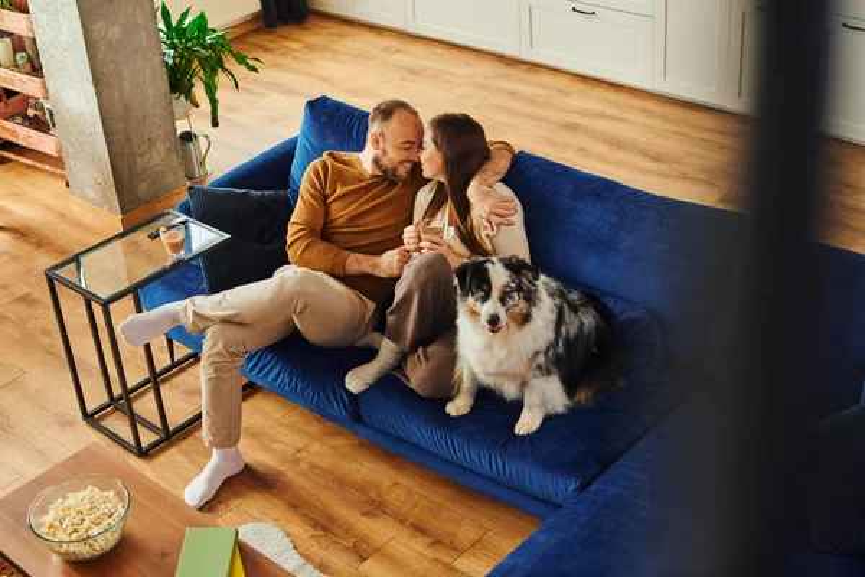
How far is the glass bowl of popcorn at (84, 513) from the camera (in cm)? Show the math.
Endpoints: (26, 517), (126, 517)
Actual size: about 22.0 cm
Apparent size = 126 - 26 = 100 px
Focal length: about 1040 px
Distance = focal length * actual size / apparent size = 1040 * 22.0 / 100 = 228.8 cm
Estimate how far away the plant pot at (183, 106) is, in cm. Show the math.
Endpoints: (180, 95), (180, 120)
Actual size: about 10.8 cm
Apparent size = 120 - 95 = 25 px
Distance = focal length * actual size / apparent size = 1040 * 10.8 / 25 = 449.3 cm
